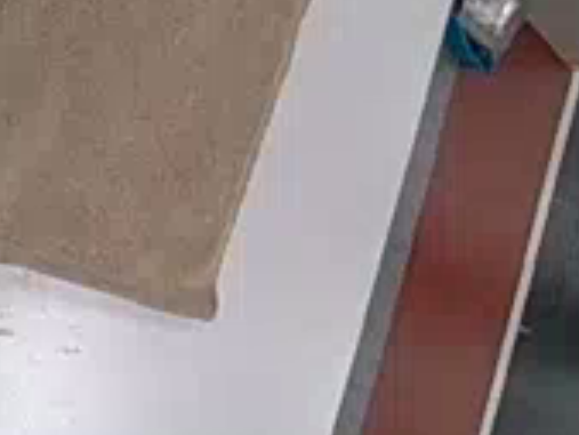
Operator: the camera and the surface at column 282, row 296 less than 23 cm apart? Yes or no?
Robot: No
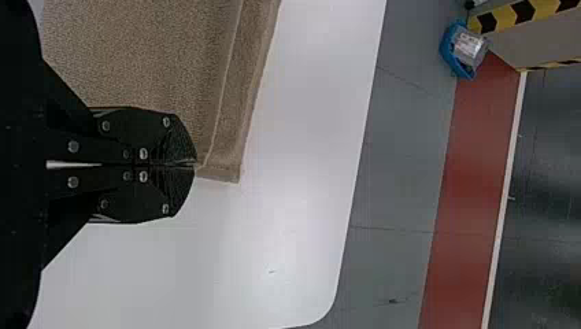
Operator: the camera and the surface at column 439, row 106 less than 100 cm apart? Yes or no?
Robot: No
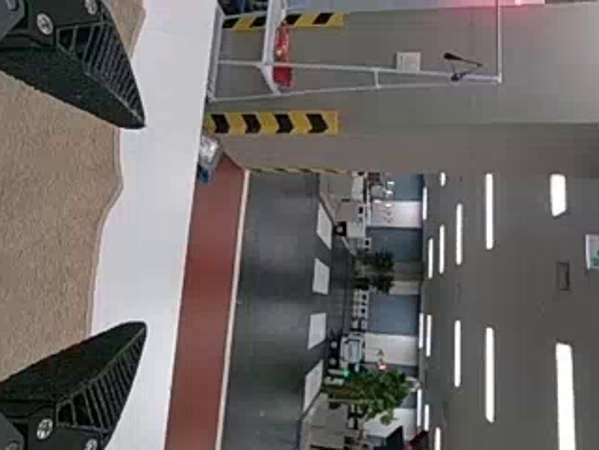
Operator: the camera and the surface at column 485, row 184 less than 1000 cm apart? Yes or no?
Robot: Yes
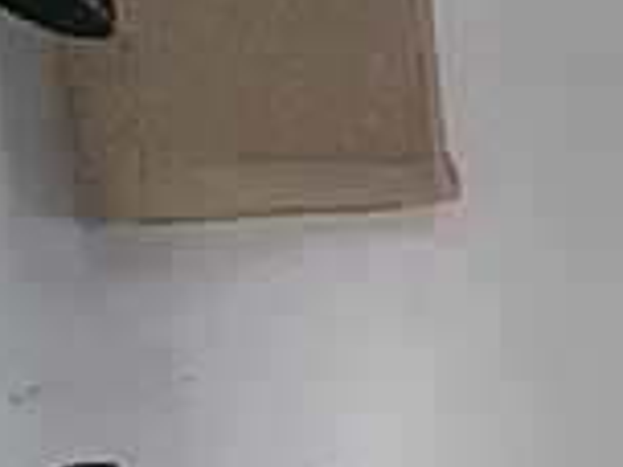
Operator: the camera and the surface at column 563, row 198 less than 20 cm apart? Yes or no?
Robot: No
